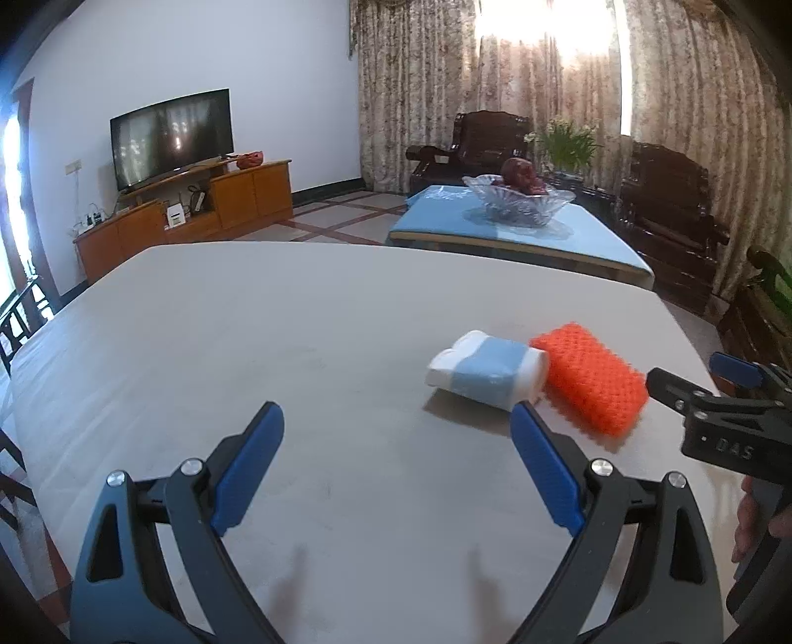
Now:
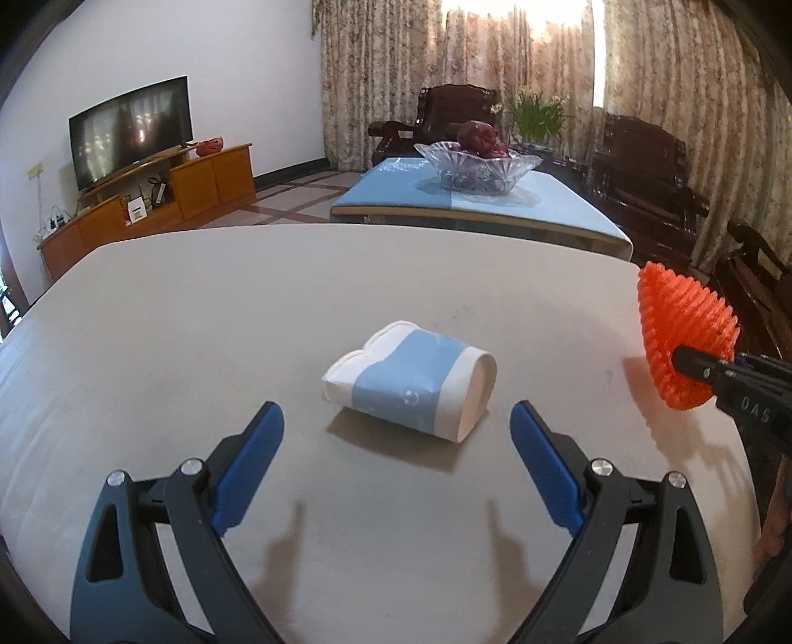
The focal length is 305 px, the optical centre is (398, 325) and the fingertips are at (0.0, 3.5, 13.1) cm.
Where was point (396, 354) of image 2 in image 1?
[478, 353]
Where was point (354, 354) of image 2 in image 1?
[447, 352]
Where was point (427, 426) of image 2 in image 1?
[504, 402]
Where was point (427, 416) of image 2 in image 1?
[506, 393]
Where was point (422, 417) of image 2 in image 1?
[503, 394]
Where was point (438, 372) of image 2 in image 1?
[512, 363]
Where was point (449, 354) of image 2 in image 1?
[517, 352]
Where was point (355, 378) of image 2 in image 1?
[453, 367]
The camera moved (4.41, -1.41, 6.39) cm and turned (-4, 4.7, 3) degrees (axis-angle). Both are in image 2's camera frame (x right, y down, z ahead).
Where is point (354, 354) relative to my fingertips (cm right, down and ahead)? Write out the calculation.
Match in image 1: (447, 352)
Lens distortion: small
With the camera's turn undone = (447, 352) rotated by (4, -4.7, -3) degrees = (422, 329)
Disparity in x = 422 - 354 = 68 px
Pixels from centre = 422 - 398 = 24 px
Depth = (focal length * move right - pixels from centre * move ahead) / disparity = (305 * 4.41 - 24 * 6.39) / 68 = (1345.05 - 153.36) / 68 = 1191.69 / 68 = 17.5 cm
Right of the camera = (x - centre x) * depth / focal length = (354 - 398) * 17.5 / 305 = -2.5 cm
Down from the camera = (y - centre y) * depth / focal length = (354 - 325) * 17.5 / 305 = 1.7 cm
From the fingertips = (right, down, depth) - fingertips = (-2.5, 1.7, 17.5) - (0.0, 3.5, 13.1) = (-2.5, -1.8, 4.4) cm
Between the fingers? no
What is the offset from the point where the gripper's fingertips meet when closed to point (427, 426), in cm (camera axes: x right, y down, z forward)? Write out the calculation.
Match in image 1: (504, 402)
Lens distortion: small
With the camera's turn undone = (504, 402) rotated by (4, -4.7, -3) degrees = (479, 373)
Disparity in y = 373 - 426 = -53 px
Pixels from centre = 373 - 325 = 48 px
Depth = (focal length * move down - pixels from centre * move ahead) / disparity = (305 * (-1.41) - 48 * 6.39) / (-53) = (-430.05 - 306.72) / (-53) = -736.77 / (-53) = 13.9 cm
Right of the camera: about 1.4 cm
Down from the camera: about 4.8 cm
From the fingertips = (right, down, depth) - fingertips = (1.4, 4.8, 13.9) - (0.0, 3.5, 13.1) = (1.4, 1.3, 0.8) cm
Between the fingers? maybe
